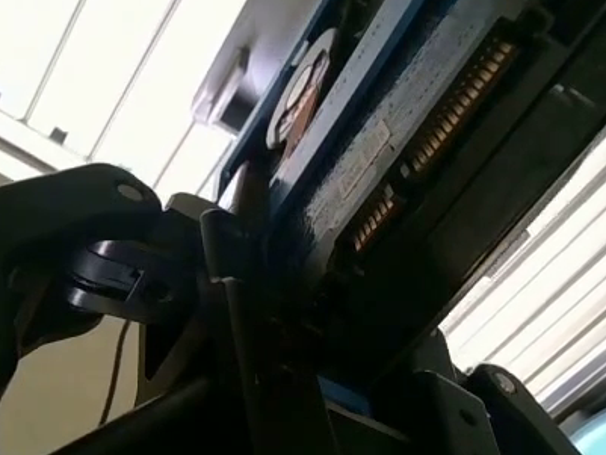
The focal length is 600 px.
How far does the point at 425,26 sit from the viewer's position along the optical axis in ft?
0.365

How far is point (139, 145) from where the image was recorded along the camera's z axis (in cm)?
34.1

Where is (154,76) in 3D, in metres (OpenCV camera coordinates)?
(-0.080, -0.081, 0.323)

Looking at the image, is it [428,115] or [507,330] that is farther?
[507,330]

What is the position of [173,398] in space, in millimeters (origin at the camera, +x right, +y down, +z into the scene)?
(-17, 23, 77)

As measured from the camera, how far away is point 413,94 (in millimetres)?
104

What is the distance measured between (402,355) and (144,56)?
10.28 inches

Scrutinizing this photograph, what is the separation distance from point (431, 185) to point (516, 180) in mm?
13

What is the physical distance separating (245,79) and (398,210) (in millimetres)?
234

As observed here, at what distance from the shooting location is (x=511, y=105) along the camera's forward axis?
9.0 centimetres

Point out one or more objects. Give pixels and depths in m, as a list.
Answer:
- disk (401, 162): 0.099 m

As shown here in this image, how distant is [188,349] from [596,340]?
0.402 metres

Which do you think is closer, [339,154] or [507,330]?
[339,154]

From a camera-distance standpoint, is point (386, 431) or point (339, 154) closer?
point (386, 431)

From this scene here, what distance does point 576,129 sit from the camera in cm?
8.9

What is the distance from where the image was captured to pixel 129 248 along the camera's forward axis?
0.098 metres

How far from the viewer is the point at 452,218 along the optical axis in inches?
3.82

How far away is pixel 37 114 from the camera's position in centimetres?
33.0
